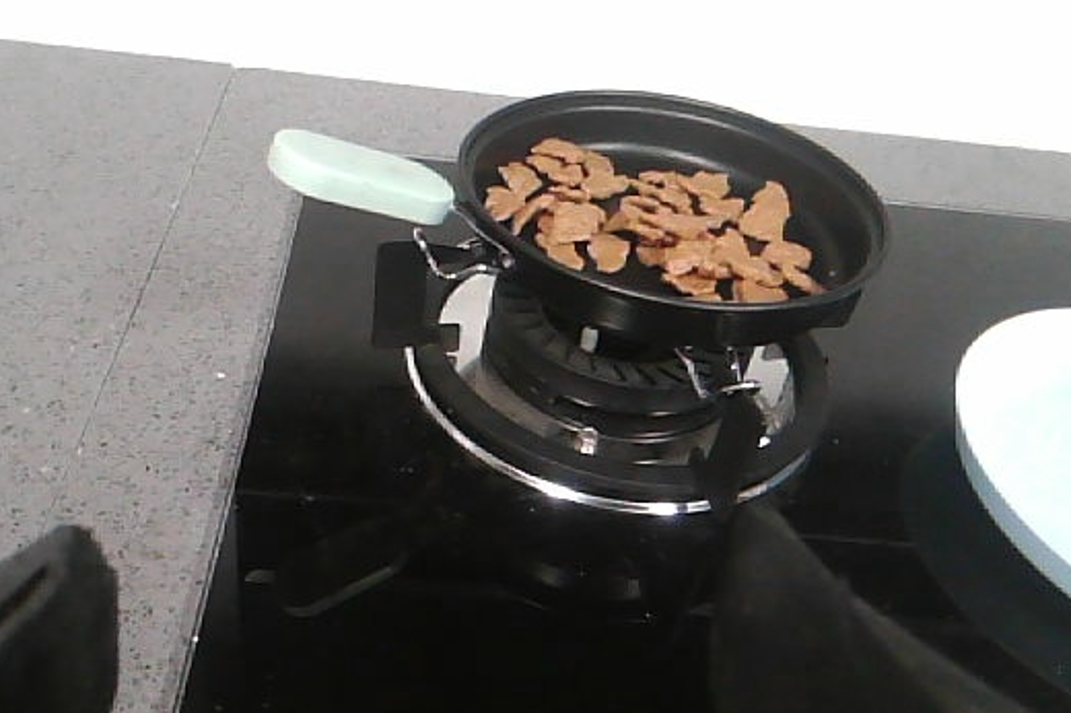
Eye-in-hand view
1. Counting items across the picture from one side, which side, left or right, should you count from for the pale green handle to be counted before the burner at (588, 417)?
left
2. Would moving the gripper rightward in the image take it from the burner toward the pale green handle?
no
